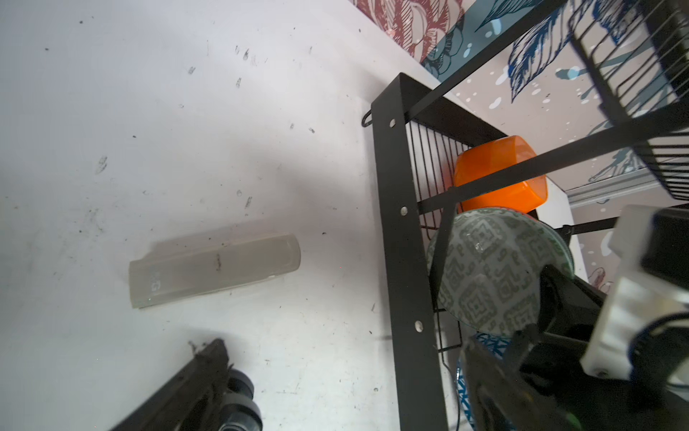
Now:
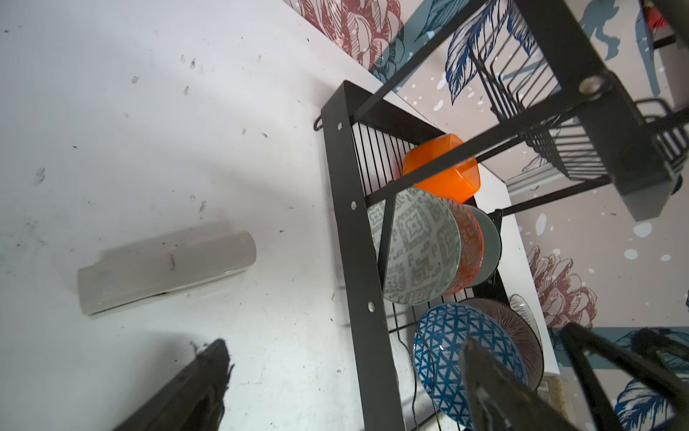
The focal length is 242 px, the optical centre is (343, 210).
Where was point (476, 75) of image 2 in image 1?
[545, 70]
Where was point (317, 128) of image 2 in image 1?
[365, 124]
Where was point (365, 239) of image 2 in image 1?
[416, 248]
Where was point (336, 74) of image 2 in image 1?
[387, 66]
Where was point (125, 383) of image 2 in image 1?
[168, 378]
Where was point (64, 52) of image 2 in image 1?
[130, 43]
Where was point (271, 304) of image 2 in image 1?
[310, 310]
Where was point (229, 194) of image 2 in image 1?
[274, 190]
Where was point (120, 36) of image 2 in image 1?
[180, 26]
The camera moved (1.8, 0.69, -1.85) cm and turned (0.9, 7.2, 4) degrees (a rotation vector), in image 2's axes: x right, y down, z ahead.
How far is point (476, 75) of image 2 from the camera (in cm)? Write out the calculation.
In image 1: (545, 70)
Lens distortion: small, but non-square pixels can throw off triangulation
Depth by eye ≈ 54.8 cm
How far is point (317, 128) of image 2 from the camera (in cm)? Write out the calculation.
In image 1: (365, 124)
Lens distortion: small
With the camera's turn undone = (365, 124) rotated by (-0.9, -7.2, -4) degrees = (329, 128)
Parallax in x = 329 - 317 = 12 px
Pixels from centre = 329 - 343 = -14 px
Depth = (focal length · move right - pixels from centre · move ahead) / parallax = (242 · 1.8 - (-14) · (-1.85)) / 12 = (435.6 - 25.9) / 12 = 409.7 / 12 = 34.1 cm
